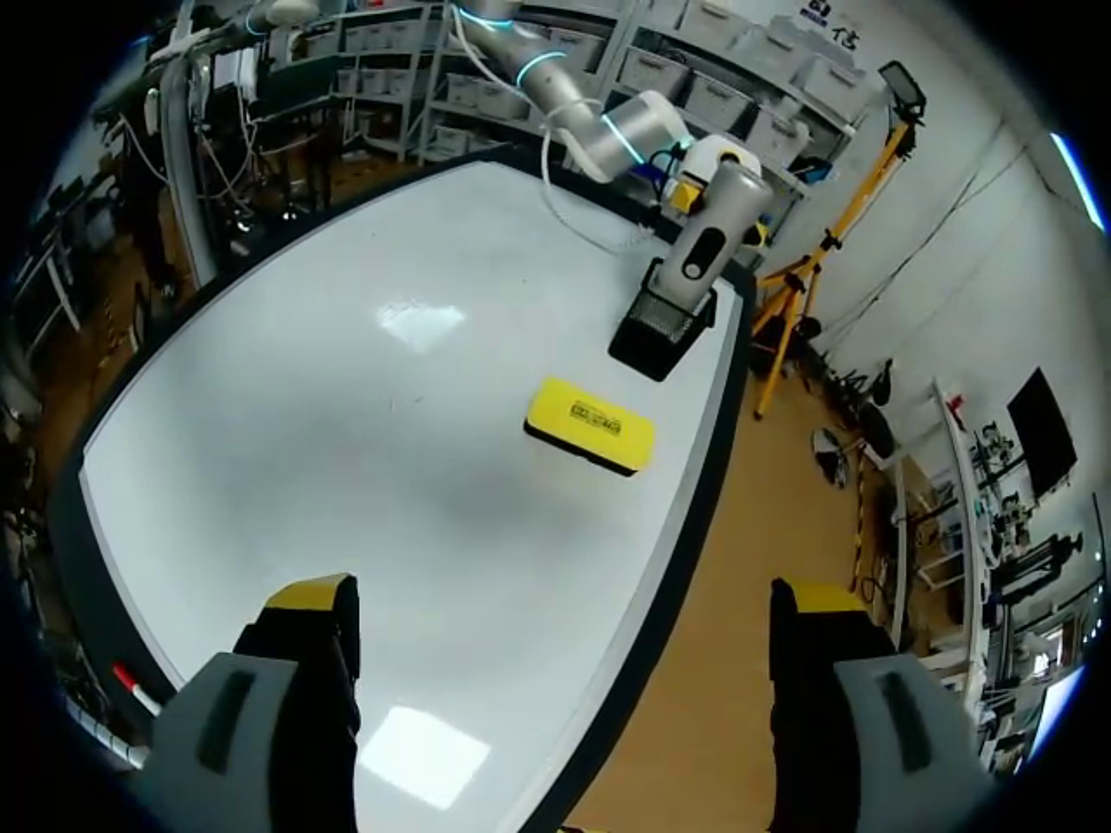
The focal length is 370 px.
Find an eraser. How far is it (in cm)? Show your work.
Location: (591, 426)
Edges: (531, 399), (651, 453)
Span in the image = sqrt((651 - 531)**2 + (453 - 399)**2) = 132 px
Real span ~ 11.3 cm
Depth = focal length * real span / span in the image = 370 * 11.3 / 132 = 31.7 cm
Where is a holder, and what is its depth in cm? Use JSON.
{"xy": [660, 332], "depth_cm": 34.9}
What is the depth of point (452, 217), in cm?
46.0
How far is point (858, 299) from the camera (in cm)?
168.2
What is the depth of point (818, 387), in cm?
202.1
